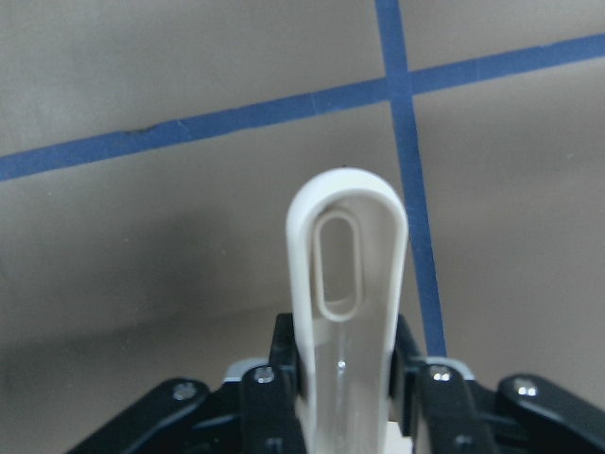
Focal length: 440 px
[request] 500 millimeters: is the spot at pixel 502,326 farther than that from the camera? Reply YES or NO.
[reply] NO
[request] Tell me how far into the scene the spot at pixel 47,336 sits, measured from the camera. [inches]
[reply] 8.1 inches
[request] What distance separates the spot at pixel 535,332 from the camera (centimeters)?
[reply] 22.3 centimeters
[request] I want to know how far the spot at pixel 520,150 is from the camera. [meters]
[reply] 0.199 meters
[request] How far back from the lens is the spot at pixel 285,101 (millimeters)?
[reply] 187 millimeters
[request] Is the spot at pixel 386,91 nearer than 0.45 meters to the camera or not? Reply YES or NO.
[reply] YES
